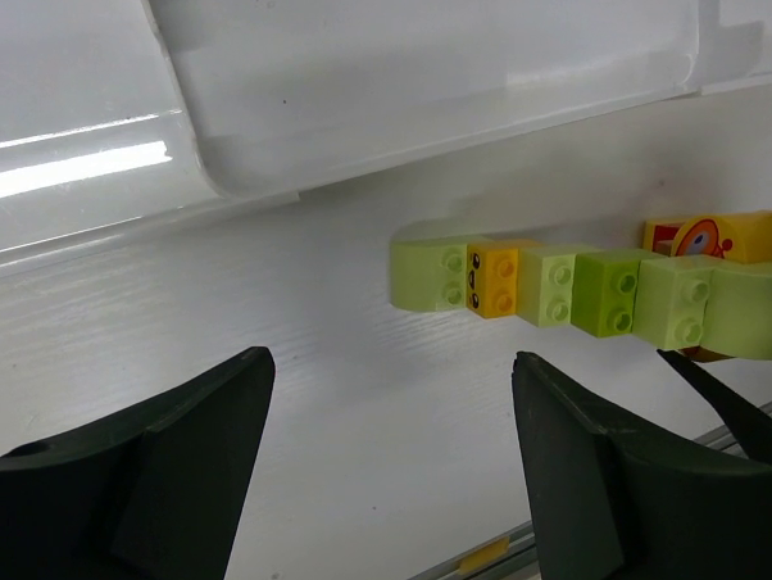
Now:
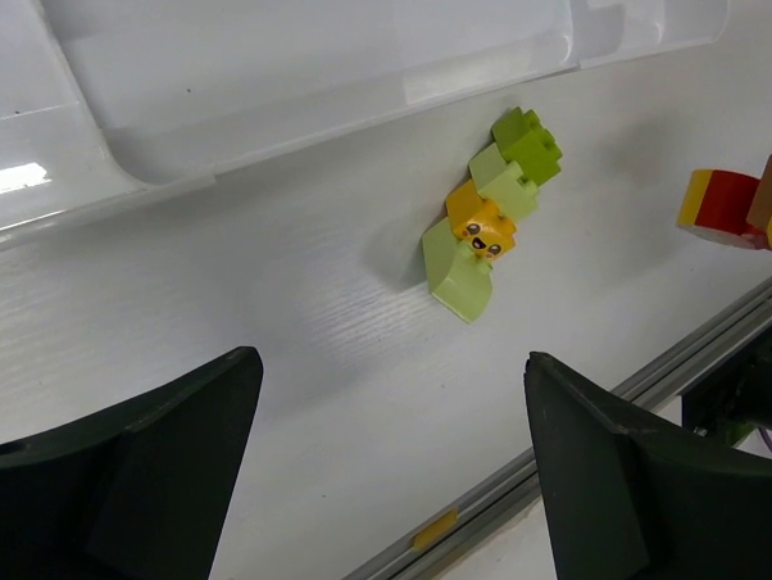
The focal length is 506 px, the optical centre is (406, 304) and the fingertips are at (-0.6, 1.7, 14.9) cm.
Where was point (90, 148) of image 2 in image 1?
[188, 156]
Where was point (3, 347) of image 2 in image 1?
[95, 332]
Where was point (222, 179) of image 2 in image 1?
[306, 194]
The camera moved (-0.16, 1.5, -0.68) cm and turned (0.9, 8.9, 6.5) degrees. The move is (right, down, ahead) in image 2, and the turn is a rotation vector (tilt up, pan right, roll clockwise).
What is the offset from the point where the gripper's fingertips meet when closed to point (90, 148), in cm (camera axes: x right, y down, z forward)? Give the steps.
Same point in image 1: (188, 156)
Lens distortion: small
Without the rotation = (188, 156) rotated by (-0.9, -8.9, -6.5) degrees = (72, 184)
Parallax in y = 184 - 148 = 36 px
Pixels from centre = 184 - 304 = -120 px
Depth = (focal length * move down - pixels from centre * move ahead) / parallax = (506 * 1.5 - (-120) * (-0.68)) / 36 = (759 - 81.6) / 36 = 677.4 / 36 = 18.8 cm
Right of the camera ~ -11.9 cm
Down from the camera ~ -5.9 cm
Offset = (right, down, depth) - fingertips = (-11.9, -5.9, 18.8) - (-0.6, 1.7, 14.9) = (-11.3, -7.6, 3.9) cm
Between the fingers? no
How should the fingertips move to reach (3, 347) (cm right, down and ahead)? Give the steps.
Same point in image 1: (95, 332)
Lens distortion: small
Without the rotation = (95, 332) rotated by (-0.9, -8.9, -6.5) degrees = (-20, 388)
Parallax in y = 388 - 347 = 41 px
Pixels from centre = 388 - 304 = 84 px
Depth = (focal length * move down - pixels from centre * move ahead) / parallax = (506 * 1.5 - 84 * (-0.68)) / 41 = (759 - (-57.12)) / 41 = 816.12 / 41 = 19.9 cm
Right of the camera ~ -16.1 cm
Down from the camera ~ 1.7 cm
Offset = (right, down, depth) - fingertips = (-16.1, 1.7, 19.9) - (-0.6, 1.7, 14.9) = (-15.5, 0.0, 5.0) cm
Between the fingers? no
